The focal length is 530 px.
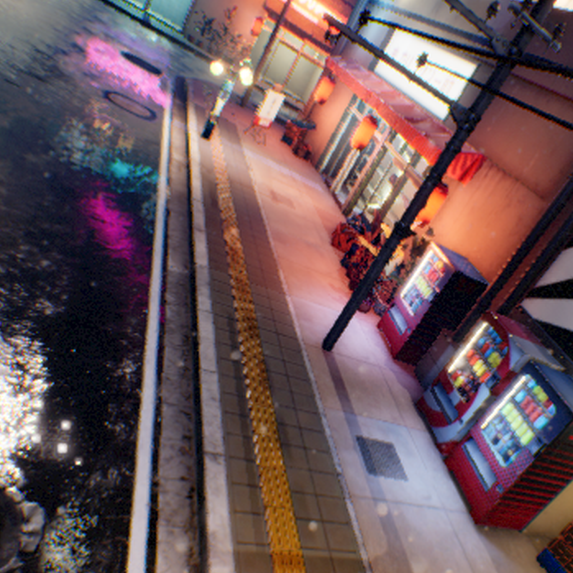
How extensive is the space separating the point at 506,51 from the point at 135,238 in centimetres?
635

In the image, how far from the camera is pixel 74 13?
21702 mm

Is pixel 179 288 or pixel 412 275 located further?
pixel 412 275

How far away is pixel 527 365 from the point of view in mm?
6561

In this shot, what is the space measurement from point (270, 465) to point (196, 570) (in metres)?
1.43

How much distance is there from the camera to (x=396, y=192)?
13.9m

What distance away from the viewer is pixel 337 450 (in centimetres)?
661

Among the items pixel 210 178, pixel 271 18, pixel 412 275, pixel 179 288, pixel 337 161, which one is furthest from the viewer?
pixel 271 18

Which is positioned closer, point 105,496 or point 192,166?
point 105,496

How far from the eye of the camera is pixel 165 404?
6.32m

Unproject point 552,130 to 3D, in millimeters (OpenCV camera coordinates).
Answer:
(4961, -2908, 9302)

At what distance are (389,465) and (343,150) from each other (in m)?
13.4

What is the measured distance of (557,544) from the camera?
6.23 metres

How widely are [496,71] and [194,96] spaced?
47.4ft

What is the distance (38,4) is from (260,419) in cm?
1902

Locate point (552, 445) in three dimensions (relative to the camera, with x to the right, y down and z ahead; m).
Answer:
(3.26, 1.96, 5.87)

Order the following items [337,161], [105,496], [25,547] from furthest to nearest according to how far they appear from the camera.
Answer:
[337,161] > [105,496] > [25,547]

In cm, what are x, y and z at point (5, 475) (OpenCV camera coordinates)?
(-231, 162, 483)

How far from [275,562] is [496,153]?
9.07 metres

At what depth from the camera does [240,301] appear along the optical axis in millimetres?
8761

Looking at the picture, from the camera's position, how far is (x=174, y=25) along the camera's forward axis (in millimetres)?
31589

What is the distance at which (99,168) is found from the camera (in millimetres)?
11101

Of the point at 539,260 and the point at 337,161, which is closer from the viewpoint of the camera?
the point at 539,260
